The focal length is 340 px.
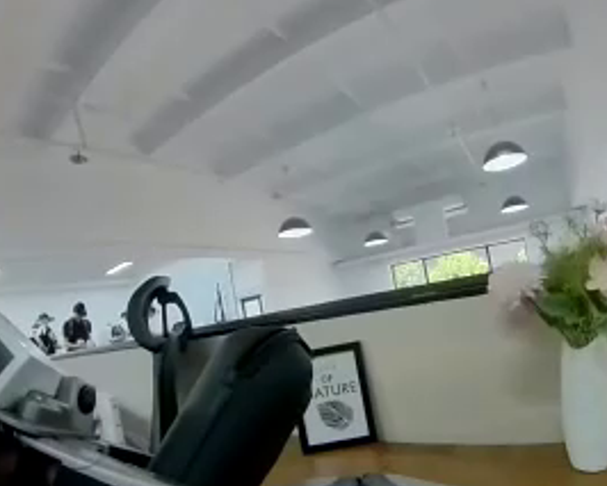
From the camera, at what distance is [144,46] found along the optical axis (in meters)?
3.152

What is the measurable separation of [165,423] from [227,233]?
5147 millimetres

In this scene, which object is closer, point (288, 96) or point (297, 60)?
point (297, 60)

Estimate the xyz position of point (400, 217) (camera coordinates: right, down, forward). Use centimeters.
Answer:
(172.4, -48.3, 606.2)

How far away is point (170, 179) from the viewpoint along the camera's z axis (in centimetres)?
526.7

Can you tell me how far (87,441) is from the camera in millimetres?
171

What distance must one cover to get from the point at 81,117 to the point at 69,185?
41.26 inches

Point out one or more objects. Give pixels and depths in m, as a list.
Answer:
- case (222, 407): 0.157 m

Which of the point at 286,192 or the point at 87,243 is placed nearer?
the point at 87,243

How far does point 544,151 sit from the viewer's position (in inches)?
189.80

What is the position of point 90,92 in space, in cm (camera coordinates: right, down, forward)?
(-230.8, -165.6, 346.9)

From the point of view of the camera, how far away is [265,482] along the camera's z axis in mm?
515

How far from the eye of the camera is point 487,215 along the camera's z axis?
5482 mm

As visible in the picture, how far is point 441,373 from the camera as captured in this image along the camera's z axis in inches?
21.24

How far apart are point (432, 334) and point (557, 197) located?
5815 millimetres

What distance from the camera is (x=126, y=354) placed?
1168 mm

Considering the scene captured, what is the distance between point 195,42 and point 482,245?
505.2cm

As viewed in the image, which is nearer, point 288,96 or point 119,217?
point 288,96
